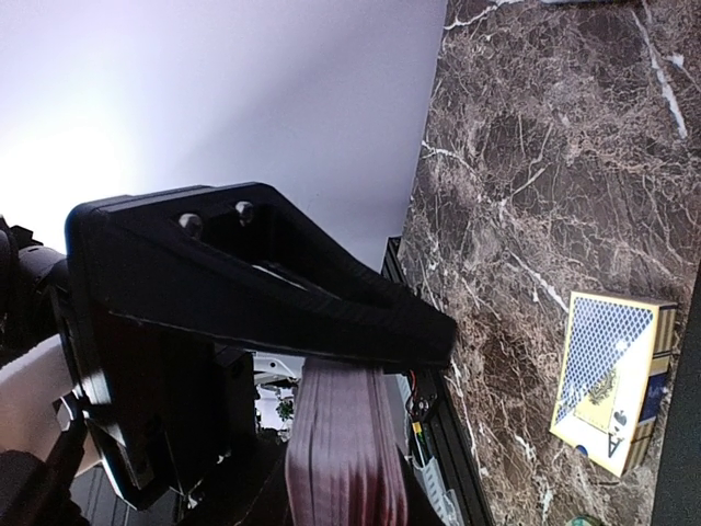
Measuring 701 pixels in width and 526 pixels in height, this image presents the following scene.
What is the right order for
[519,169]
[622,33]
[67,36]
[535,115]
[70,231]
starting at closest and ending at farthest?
[70,231]
[622,33]
[535,115]
[519,169]
[67,36]

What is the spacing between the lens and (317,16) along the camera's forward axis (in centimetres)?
42.2

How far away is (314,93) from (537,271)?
14.93 inches

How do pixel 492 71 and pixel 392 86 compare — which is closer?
pixel 492 71

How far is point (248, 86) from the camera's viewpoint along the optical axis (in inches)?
18.39

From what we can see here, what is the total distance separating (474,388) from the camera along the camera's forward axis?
33.2 centimetres

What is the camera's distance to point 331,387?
72mm

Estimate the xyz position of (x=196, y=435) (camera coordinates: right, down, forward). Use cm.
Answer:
(-4.9, 5.8, 11.2)

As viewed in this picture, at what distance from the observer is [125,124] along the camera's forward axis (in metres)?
0.472

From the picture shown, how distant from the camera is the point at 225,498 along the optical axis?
114 millimetres

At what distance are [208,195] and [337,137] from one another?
46.5 centimetres

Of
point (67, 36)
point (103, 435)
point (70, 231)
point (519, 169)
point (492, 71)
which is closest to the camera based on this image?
point (70, 231)

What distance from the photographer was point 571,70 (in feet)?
0.658

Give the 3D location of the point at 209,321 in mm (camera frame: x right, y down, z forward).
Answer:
(-24, 11, 65)

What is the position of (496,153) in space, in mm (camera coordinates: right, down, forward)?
(140, -98, 307)

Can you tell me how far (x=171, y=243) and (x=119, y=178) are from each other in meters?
0.570

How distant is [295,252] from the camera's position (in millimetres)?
103

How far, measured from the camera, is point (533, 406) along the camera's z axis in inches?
9.50

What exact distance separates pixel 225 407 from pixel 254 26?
18.73 inches

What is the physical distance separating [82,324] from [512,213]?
300 mm

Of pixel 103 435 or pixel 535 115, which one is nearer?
pixel 103 435

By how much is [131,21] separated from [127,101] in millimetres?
119

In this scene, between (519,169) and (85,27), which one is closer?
(519,169)
